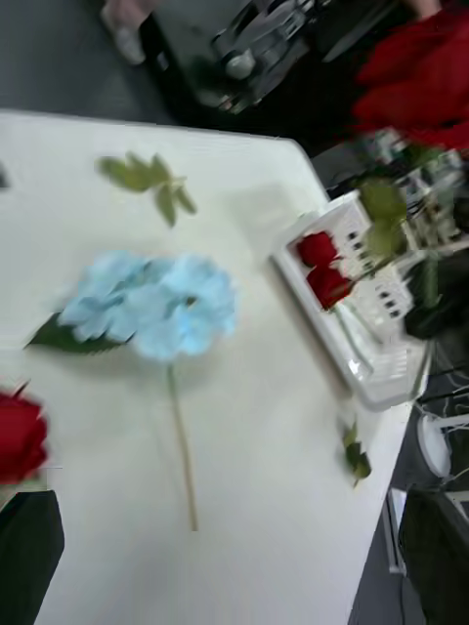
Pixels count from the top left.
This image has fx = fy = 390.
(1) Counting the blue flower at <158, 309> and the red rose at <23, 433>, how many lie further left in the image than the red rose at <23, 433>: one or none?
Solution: none
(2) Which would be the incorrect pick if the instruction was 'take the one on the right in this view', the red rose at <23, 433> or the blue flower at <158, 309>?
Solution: the red rose
